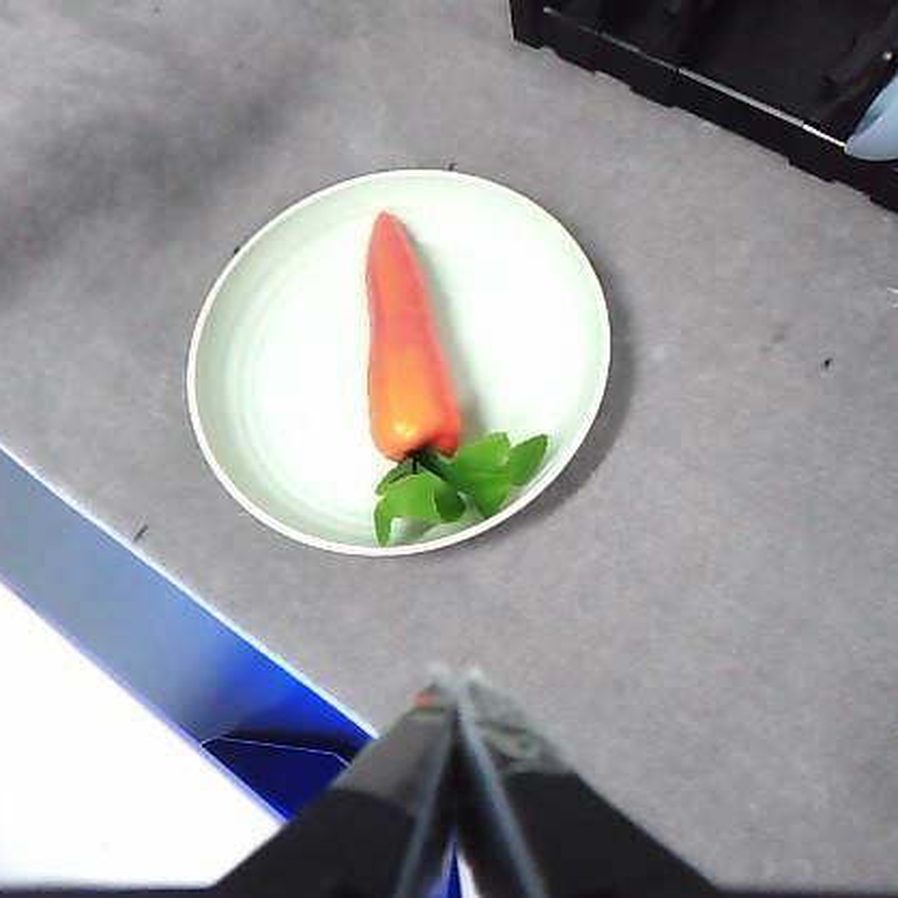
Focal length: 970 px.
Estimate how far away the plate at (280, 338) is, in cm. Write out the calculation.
Physical span ≈ 19.9 cm
Edge pixels: (190, 363), (609, 363)
Apparent span = 609 - 190 = 419 px
Depth = focal length * physical span / apparent span = 970 * 19.9 / 419 = 46.1 cm
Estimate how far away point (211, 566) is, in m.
0.454
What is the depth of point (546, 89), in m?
0.517
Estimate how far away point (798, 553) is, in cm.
41.7
